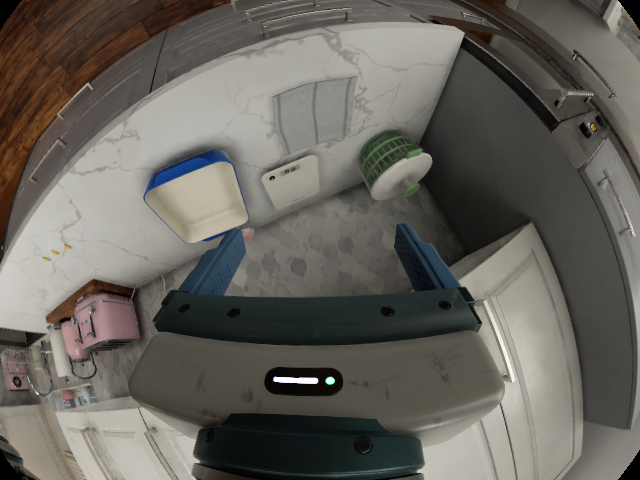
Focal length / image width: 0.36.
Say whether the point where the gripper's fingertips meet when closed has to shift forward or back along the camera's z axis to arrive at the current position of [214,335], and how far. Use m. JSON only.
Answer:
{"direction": "back", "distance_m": 0.102}

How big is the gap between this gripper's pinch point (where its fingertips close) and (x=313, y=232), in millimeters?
709

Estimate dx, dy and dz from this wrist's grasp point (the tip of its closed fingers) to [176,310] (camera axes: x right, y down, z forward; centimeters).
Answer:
(-5.1, 2.7, -9.4)

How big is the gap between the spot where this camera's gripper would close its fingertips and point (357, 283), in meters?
0.675

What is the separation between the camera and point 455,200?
771mm

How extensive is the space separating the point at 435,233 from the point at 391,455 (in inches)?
37.02

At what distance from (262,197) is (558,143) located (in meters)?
0.847

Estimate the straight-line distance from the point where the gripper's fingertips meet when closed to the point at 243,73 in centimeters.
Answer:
36.1

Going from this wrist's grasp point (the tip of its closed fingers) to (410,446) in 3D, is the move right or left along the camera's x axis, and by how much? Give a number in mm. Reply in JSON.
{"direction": "right", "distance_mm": 21}

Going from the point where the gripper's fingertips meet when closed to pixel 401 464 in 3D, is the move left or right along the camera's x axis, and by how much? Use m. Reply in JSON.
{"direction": "right", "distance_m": 0.017}

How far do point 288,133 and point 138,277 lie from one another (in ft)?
2.743

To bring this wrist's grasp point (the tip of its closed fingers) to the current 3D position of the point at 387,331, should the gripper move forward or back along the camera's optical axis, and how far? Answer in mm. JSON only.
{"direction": "back", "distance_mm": 102}

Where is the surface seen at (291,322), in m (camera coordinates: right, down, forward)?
(-0.009, 0.025, 0.067)

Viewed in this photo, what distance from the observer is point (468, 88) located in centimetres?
46.1

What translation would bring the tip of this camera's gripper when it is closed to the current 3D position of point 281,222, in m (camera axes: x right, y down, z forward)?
(-0.149, -0.067, 0.726)

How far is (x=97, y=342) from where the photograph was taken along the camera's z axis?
0.515 metres

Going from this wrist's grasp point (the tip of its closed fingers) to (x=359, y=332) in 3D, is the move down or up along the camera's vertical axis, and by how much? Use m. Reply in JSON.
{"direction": "down", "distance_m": 0.028}

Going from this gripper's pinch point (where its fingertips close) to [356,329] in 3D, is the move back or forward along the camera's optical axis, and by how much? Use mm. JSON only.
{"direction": "back", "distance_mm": 100}

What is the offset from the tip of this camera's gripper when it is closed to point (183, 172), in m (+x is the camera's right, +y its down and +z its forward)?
(-0.273, -0.134, 0.229)

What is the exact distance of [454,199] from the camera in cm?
77.4
